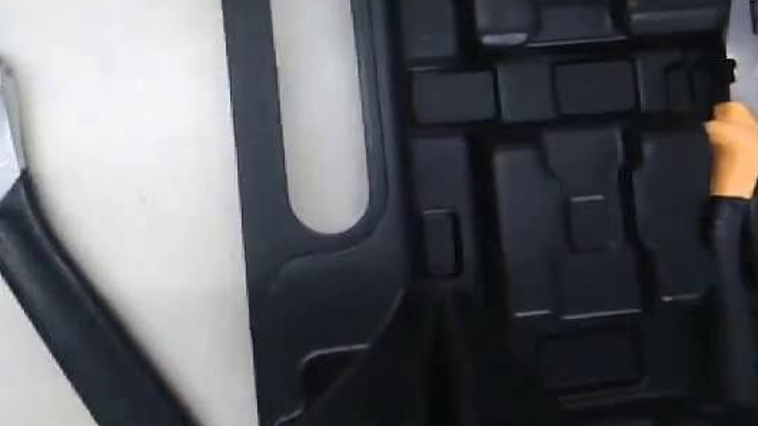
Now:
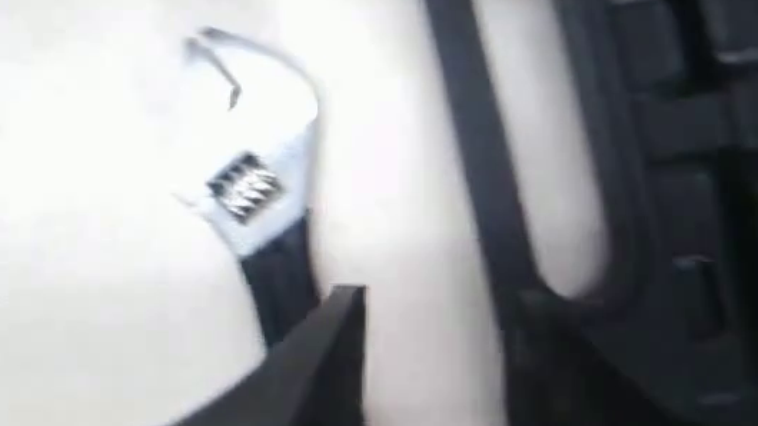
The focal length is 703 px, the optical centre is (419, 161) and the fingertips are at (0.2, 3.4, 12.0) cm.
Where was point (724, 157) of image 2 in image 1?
[475, 127]
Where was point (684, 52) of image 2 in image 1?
[457, 33]
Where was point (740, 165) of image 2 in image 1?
[484, 132]
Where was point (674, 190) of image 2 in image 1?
[430, 152]
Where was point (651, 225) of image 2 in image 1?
[403, 178]
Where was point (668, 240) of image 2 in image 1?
[420, 195]
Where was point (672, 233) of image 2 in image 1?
[425, 189]
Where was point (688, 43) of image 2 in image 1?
[461, 26]
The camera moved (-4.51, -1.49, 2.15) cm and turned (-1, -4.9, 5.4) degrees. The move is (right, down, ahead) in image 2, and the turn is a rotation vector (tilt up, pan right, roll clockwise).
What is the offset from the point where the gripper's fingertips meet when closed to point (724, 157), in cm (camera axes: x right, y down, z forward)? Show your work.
Same point in image 1: (475, 127)
Lens distortion: small
Corrected for the turn = (475, 127) rotated by (1, 4.9, -5.4) degrees = (532, 106)
Disparity in x = 532 − 724 = -192 px
Pixels from centre = 532 − 419 = 113 px
Depth = (focal length × move right − pixels from centre × move ahead) ÷ disparity = (703 × (-4.51) − 113 × 2.15) ÷ (-192) = (-3170.53 − 242.95) ÷ (-192) = -3413.48 ÷ (-192) = 17.8 cm
Right of the camera = (x − centre x) × depth ÷ focal length = (724 − 419) × 17.8 ÷ 703 = 7.7 cm
Down from the camera = (y − centre y) × depth ÷ focal length = (157 − 161) × 17.8 ÷ 703 = -0.1 cm
From the fingertips = (right, down, depth) − fingertips = (7.7, -0.1, 17.8) − (0.2, 3.4, 12.0) = (7.5, -3.5, 5.8) cm
Between the fingers? no
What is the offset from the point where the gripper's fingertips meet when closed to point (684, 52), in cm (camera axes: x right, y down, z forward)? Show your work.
Same point in image 1: (457, 33)
Lens distortion: small
Corrected for the turn = (457, 33) rotated by (1, 4.9, -5.4) degrees = (505, 13)
Disparity in x = 505 − 684 = -179 px
Pixels from centre = 505 − 419 = 86 px
Depth = (focal length × move right − pixels from centre × move ahead) ÷ disparity = (703 × (-4.51) − 86 × 2.15) ÷ (-179) = (-3170.53 − 184.9) ÷ (-179) = -3355.43 ÷ (-179) = 18.7 cm
Right of the camera = (x − centre x) × depth ÷ focal length = (684 − 419) × 18.7 ÷ 703 = 7.0 cm
Down from the camera = (y − centre y) × depth ÷ focal length = (52 − 161) × 18.7 ÷ 703 = -2.9 cm
From the fingertips = (right, down, depth) − fingertips = (7.0, -2.9, 18.7) − (0.2, 3.4, 12.0) = (6.8, -6.3, 6.7) cm
Between the fingers? no
